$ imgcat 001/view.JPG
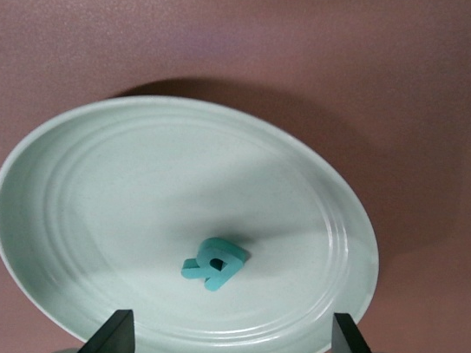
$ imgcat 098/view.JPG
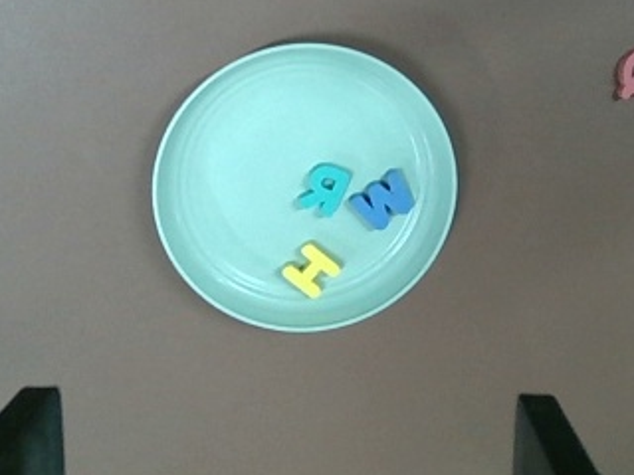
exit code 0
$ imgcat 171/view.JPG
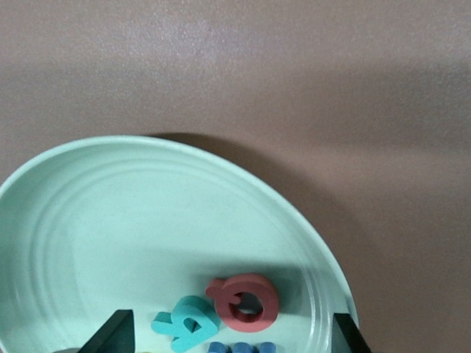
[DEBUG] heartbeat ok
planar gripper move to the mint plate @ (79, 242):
Left 3.4 inches / up 1.5 inches
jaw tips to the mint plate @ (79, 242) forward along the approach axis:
0.9 inches
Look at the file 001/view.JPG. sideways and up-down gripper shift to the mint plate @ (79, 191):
Left 3.3 inches / up 2.6 inches
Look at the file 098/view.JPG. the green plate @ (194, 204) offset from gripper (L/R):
Left 3.4 inches
